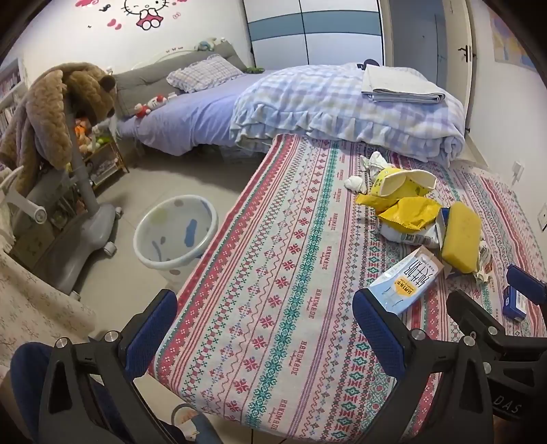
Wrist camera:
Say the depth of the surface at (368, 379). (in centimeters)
15.0

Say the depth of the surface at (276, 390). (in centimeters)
15.8

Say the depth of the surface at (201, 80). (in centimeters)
121.5

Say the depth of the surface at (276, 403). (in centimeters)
14.8

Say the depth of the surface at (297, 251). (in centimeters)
27.1

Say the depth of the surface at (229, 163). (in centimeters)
105.2

